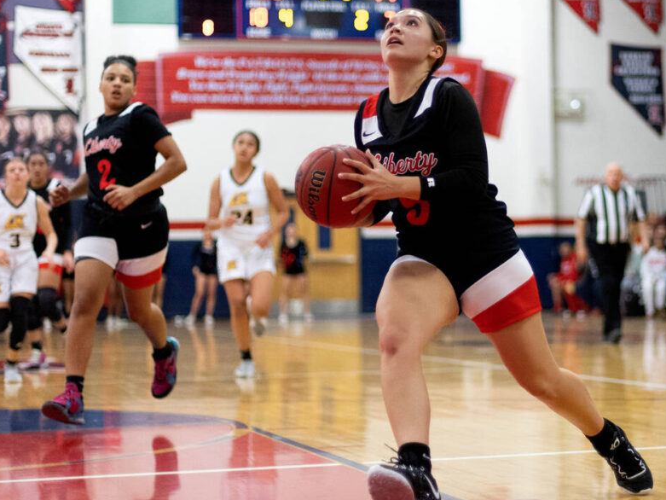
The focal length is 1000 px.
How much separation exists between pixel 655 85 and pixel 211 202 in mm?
14288

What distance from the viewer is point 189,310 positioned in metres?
17.3

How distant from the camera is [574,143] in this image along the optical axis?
62.8 ft

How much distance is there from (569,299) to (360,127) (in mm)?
15211

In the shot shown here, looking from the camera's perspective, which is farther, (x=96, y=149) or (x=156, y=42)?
(x=156, y=42)

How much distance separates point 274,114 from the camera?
17.8 metres

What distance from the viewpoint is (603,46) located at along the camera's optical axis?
19252 millimetres

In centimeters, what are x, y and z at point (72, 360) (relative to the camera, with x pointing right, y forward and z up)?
(-127, 483, -54)

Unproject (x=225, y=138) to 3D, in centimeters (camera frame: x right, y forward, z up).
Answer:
(-190, 1754, 197)

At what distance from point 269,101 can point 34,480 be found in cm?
1451

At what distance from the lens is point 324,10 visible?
657 inches

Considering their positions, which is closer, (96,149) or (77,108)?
(96,149)

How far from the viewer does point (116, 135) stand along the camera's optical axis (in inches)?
198

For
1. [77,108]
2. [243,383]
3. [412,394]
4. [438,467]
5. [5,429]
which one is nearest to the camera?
[412,394]

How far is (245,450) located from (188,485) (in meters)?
0.74

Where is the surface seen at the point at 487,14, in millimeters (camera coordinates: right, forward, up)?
(2864, 18596, 4380)

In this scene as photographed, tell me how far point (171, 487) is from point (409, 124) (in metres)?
1.52

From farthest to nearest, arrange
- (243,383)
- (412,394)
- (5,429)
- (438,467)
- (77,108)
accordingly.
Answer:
(77,108), (243,383), (5,429), (438,467), (412,394)

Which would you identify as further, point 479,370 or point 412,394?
point 479,370

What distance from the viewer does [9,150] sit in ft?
53.1

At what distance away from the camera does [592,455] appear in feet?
13.7

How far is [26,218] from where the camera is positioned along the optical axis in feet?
24.6

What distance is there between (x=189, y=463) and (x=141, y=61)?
14.0m
